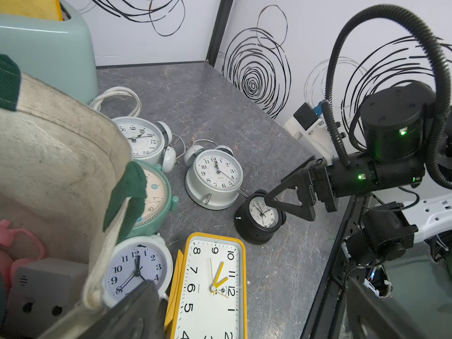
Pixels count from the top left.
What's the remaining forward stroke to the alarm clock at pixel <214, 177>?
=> 29.1 centimetres
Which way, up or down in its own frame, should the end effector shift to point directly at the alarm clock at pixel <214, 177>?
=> down
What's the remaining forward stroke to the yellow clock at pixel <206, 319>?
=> 9.4 centimetres
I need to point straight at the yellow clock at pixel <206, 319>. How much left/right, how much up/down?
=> left by 6.0 centimetres and down by 19.4 centimetres
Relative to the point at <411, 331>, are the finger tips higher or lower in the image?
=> higher
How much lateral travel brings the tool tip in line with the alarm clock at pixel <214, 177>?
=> left by 7.4 centimetres
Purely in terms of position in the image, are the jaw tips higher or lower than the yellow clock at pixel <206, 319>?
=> higher
